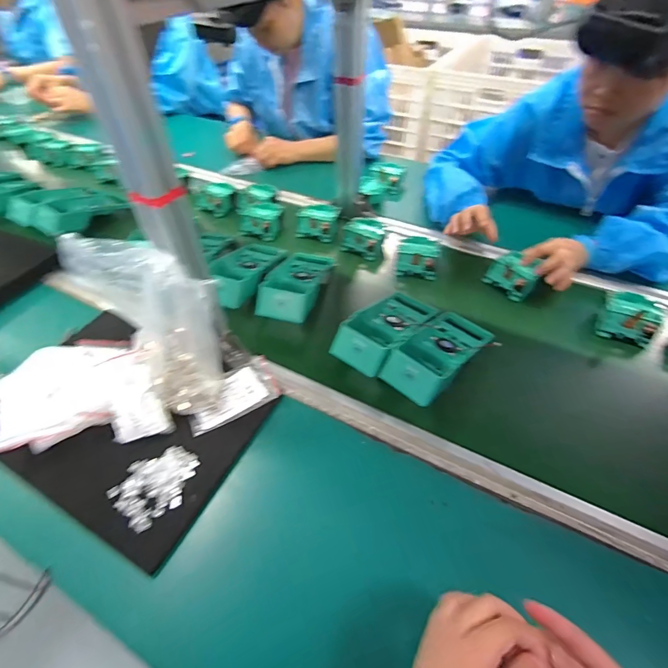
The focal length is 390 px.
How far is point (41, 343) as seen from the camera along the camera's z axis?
618mm

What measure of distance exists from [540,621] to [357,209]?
2.368 feet

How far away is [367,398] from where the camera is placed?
1.773 ft

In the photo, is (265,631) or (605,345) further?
(605,345)

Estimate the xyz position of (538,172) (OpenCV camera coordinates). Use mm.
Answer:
(427, -337, 808)

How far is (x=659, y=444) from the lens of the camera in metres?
0.563

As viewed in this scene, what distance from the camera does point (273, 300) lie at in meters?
0.610

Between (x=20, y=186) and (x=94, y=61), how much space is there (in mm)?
882

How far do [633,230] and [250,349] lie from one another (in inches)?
26.82

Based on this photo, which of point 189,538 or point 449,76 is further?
point 449,76

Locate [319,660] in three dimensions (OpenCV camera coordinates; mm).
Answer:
(-14, 310, 367)

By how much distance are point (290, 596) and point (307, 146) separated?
3.037 feet

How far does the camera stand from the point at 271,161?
98.5 centimetres

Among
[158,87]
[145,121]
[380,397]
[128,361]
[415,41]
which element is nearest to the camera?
[145,121]

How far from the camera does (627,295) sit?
1.972 ft

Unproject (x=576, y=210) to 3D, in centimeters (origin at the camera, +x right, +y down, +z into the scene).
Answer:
(50.2, -25.7, 80.2)

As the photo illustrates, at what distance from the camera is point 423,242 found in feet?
2.404

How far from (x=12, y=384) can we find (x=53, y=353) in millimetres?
58

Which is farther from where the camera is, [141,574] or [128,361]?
[128,361]

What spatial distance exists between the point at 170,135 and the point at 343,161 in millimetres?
745

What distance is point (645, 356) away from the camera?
568 millimetres

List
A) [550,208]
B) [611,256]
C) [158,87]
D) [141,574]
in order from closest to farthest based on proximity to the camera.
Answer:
[141,574] < [611,256] < [550,208] < [158,87]

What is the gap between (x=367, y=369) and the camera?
541 mm
